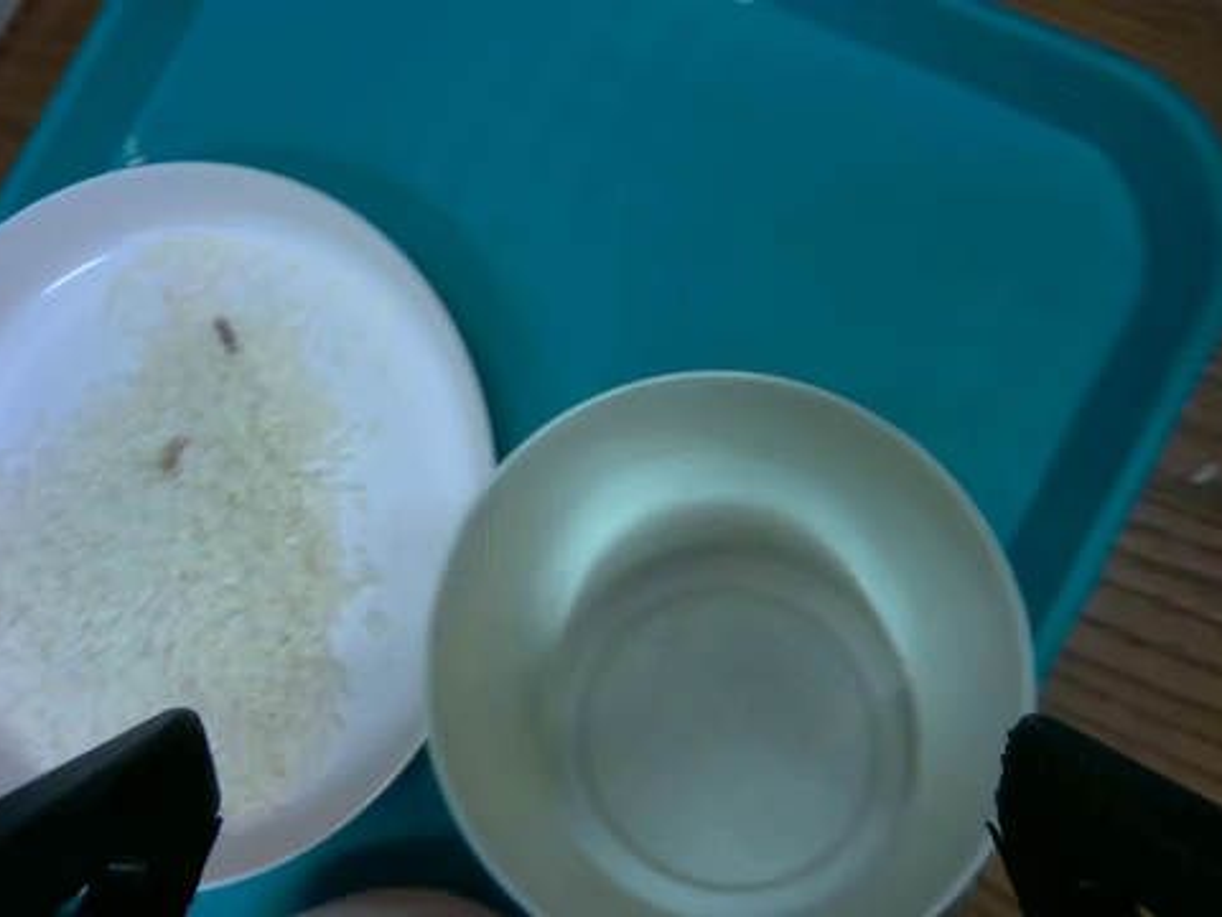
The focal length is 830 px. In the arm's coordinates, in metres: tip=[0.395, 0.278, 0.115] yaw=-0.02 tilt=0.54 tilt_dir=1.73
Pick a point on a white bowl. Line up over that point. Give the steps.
White bowl: pixel (731, 683)
Spot straight below the gripper: (653, 640)
Gap right in the image ~ 0.019 m
Gap up in the image ~ -0.010 m
Image right, in the arm's axes = (cos(yaw), sin(yaw)) = (cos(-0.02), sin(-0.02)) = (1.000, -0.020)
Image up, in the arm's axes = (-sin(yaw), cos(yaw)) = (0.020, 1.000)
Move = gap right * image right + gap up * image up = 0.019 * (1.000, -0.020) + (-0.010) * (0.020, 1.000) = (0.019, -0.010) m
Target = tip + move = (0.395, 0.278) + (0.019, -0.010) = (0.414, 0.268) m
Length of the move = sqrt(0.019**2 + (-0.010)**2) = 0.021 m
Lined up already (within 0.02 m)? 0.021 >= 0.02, so no
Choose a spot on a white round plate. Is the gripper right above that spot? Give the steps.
White round plate: pixel (3, 347)
Spot straight below the gripper: (653, 640)
Gap right in the image ~ -0.190 m
Gap up in the image ~ 0.078 m
Image right, in the arm's axes = (cos(yaw), sin(yaw)) = (cos(-0.02), sin(-0.02)) = (1.000, -0.020)
Image up, in the arm's axes = (-sin(yaw), cos(yaw)) = (0.020, 1.000)
Move = gap right * image right + gap up * image up = -0.190 * (1.000, -0.020) + 0.078 * (0.020, 1.000) = (-0.188, 0.082) m
Target = tip + move = (0.395, 0.278) + (-0.188, 0.082) = (0.207, 0.360) m
Length of the move = sqrt((-0.188)**2 + 0.082**2) = 0.205 m
Lined up (within 0.02 m)? 0.205 >= 0.02, so no
